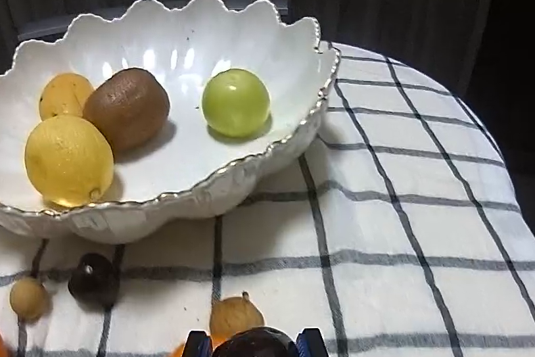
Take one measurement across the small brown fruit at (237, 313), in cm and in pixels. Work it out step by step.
Actual size ≈ 2.3 cm
Endpoints: (209, 324), (256, 307)
Size in the image = √((256 − 209)² + (324 − 307)²) = 50 px
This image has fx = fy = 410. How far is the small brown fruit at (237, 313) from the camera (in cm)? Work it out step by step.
Depth = focal length × actual size / size in the image = 410 × 2.3 / 50 = 18.9 cm
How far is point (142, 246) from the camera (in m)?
0.235
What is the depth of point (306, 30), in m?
0.281
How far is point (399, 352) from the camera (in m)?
0.186
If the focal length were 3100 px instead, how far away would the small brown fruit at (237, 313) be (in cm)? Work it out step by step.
Depth = focal length × actual size / size in the image = 3100 × 2.3 / 50 = 142.6 cm
